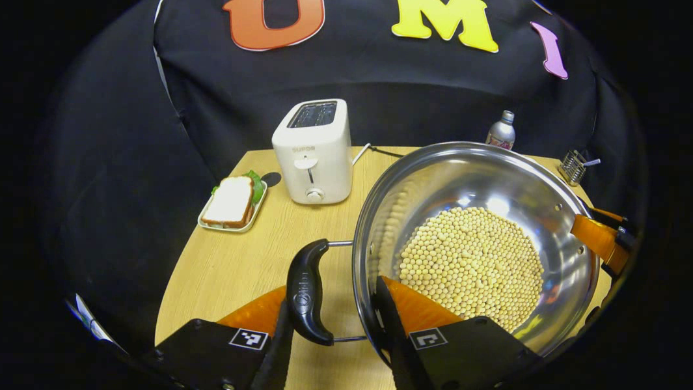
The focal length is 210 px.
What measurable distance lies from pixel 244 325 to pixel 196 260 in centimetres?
32.5

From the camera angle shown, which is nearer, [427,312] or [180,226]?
[427,312]

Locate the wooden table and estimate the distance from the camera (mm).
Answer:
[222,263], 296 mm

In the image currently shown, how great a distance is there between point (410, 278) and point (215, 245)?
0.34m

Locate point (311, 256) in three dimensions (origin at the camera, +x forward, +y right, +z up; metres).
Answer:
(0.129, -0.023, -0.046)

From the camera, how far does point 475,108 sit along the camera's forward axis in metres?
0.51

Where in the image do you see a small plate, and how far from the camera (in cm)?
(220,228), 33.5 cm

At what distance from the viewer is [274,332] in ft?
0.24

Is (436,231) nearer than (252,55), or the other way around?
(436,231)

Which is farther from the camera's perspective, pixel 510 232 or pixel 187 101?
pixel 187 101

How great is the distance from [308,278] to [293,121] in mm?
317

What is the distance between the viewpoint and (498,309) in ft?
0.42

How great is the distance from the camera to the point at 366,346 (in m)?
0.20

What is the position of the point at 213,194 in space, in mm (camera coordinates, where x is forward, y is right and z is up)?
(375, -279, 2)

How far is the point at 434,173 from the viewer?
0.19 meters

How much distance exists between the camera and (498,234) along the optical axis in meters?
0.18

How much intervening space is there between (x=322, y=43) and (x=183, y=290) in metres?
0.70

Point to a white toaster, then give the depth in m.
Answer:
(313, 152), 0.298 m

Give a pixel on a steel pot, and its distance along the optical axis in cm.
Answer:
(449, 184), 20.5 cm

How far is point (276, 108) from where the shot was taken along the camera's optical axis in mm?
539

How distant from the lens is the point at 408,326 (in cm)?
7.5
